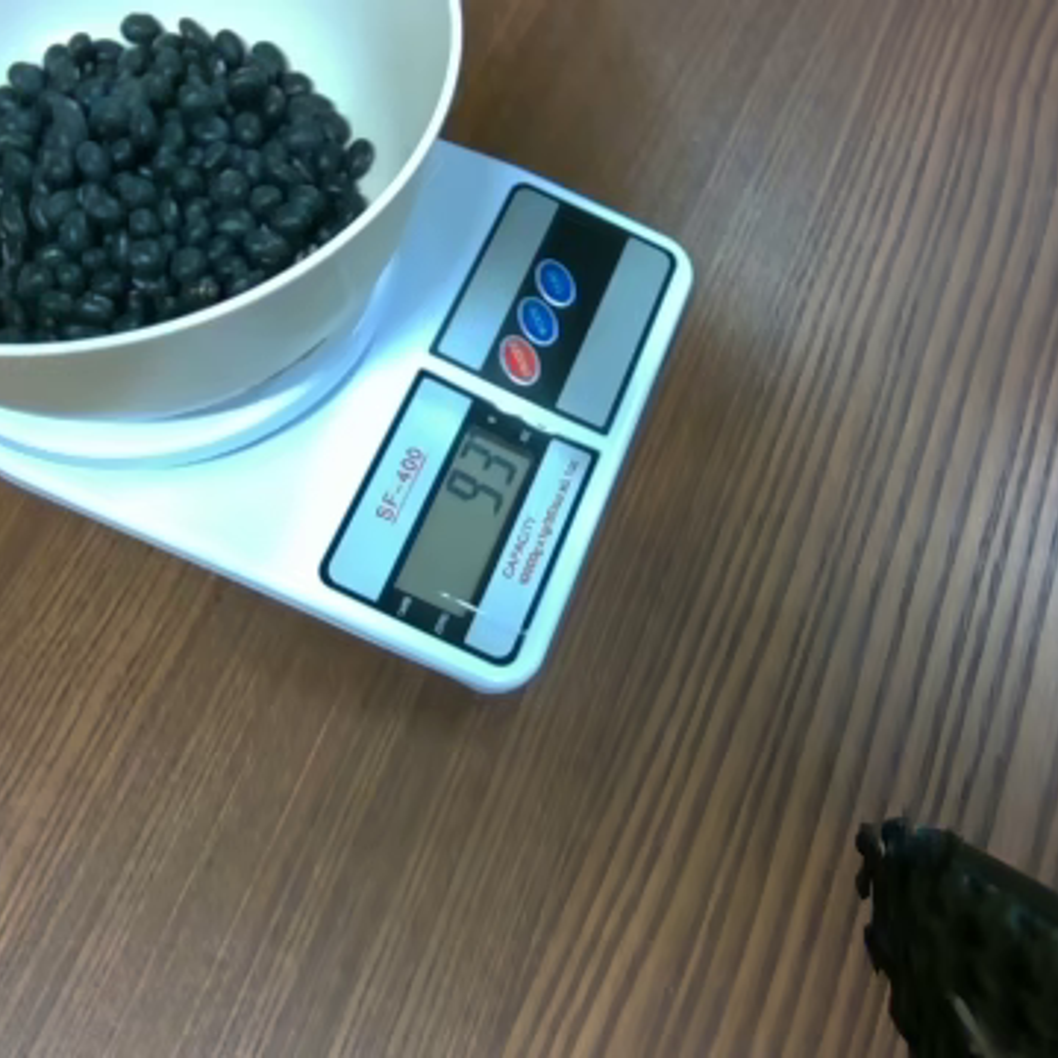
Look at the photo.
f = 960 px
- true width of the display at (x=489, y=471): 0.020 meters
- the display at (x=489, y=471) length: 0.050 meters
